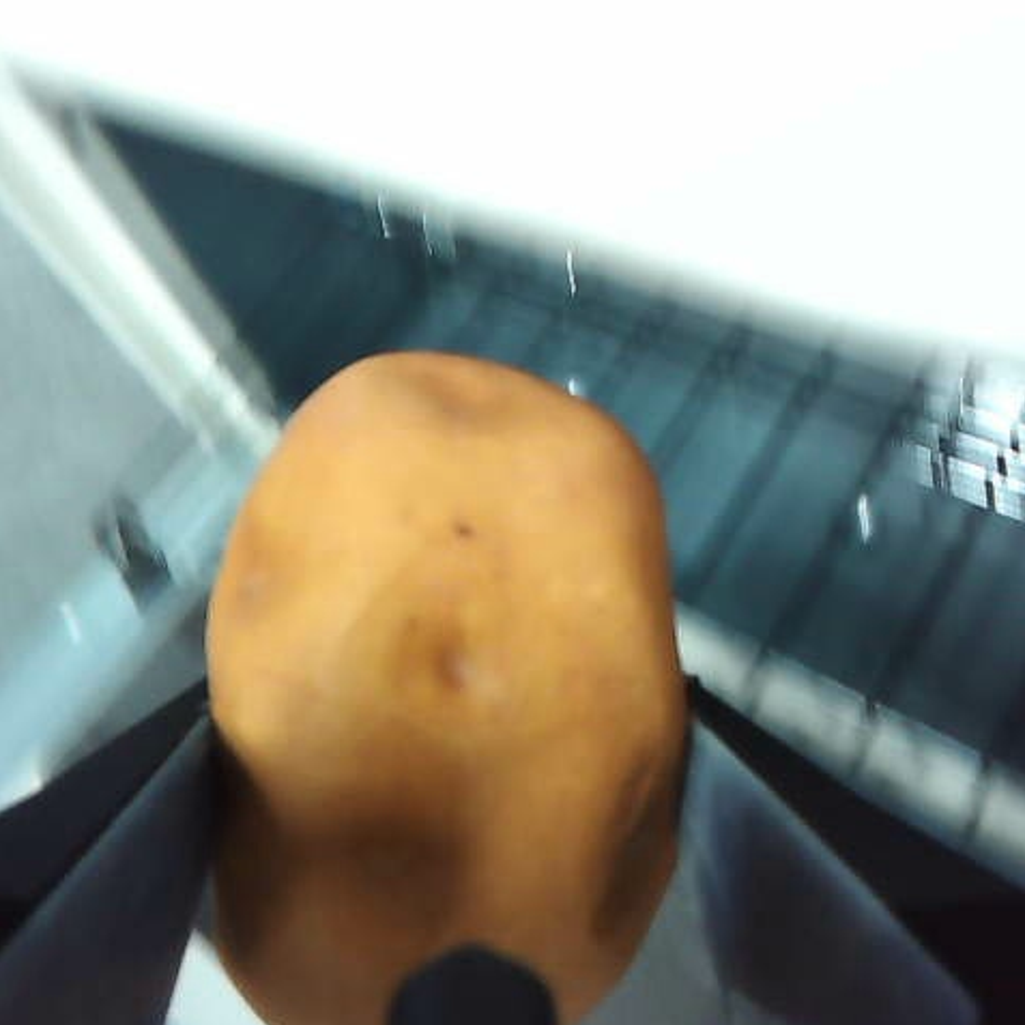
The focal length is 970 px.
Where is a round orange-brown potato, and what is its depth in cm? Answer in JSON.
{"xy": [445, 677], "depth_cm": 9.8}
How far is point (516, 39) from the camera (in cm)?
14.4
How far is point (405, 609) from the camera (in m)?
0.10
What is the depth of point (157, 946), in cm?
10.3
